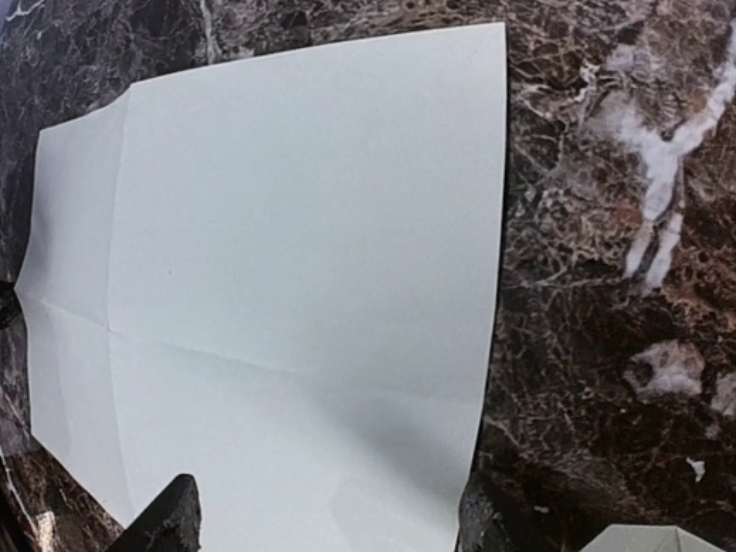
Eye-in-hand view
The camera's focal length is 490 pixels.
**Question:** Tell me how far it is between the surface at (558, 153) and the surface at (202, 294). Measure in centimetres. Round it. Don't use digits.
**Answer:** eleven centimetres

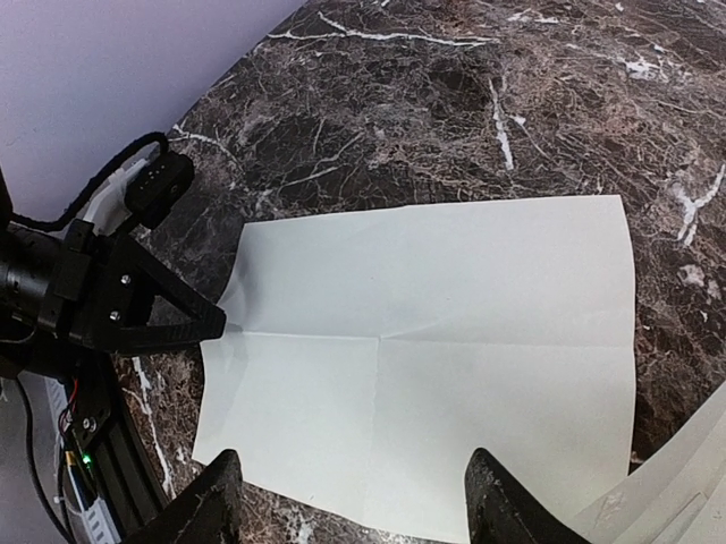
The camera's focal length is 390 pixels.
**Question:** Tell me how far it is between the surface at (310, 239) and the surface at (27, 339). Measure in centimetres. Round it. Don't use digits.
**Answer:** twenty-five centimetres

